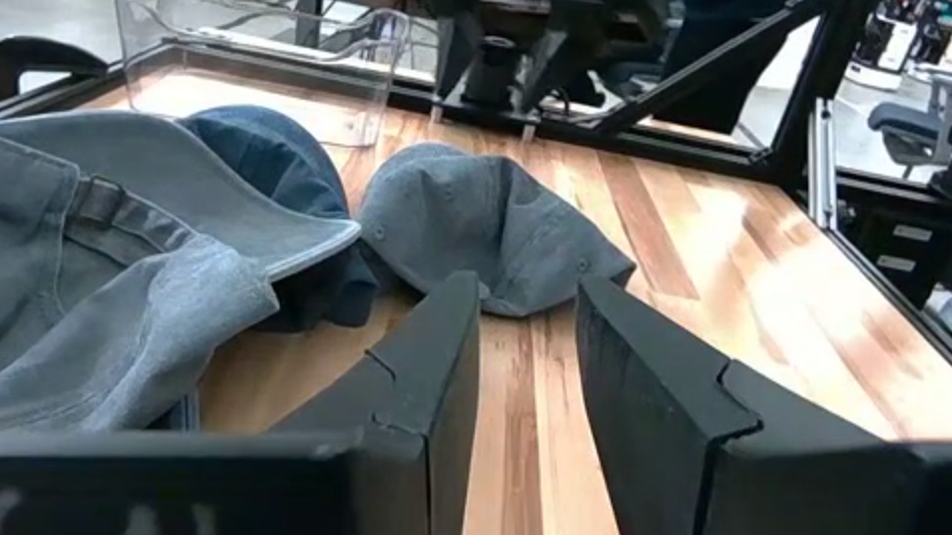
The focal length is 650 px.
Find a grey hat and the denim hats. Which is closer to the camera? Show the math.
Grey hat: pixel (477, 220), depth ≈ 43.0 cm
Denim hats: pixel (18, 262), depth ≈ 27.5 cm
Comparison: 27.5 < 43.0
Closer: denim hats
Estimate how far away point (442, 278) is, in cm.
40.2
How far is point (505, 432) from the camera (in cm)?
32.4
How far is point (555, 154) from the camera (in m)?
0.72
